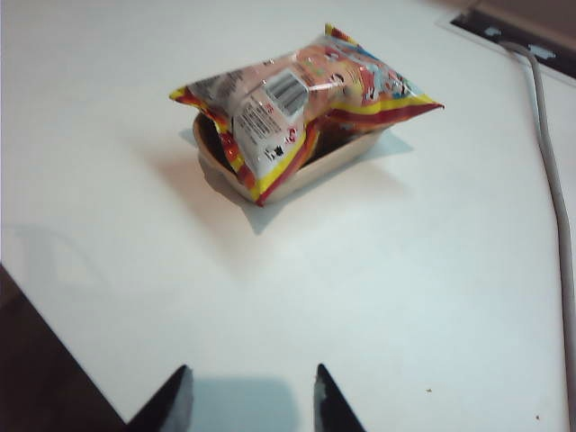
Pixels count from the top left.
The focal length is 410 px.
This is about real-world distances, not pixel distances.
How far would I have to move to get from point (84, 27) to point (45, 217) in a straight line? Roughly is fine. 0.30 metres.
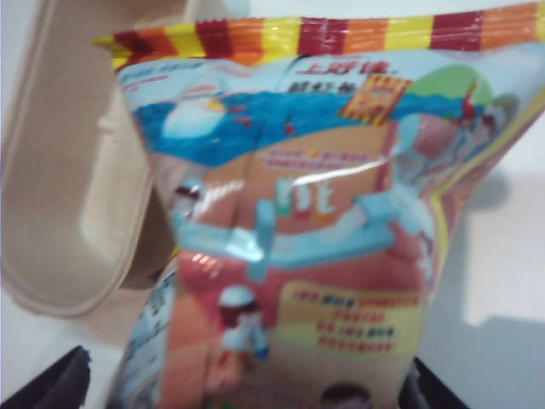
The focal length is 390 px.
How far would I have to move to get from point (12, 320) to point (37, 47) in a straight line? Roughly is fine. 0.18 metres.
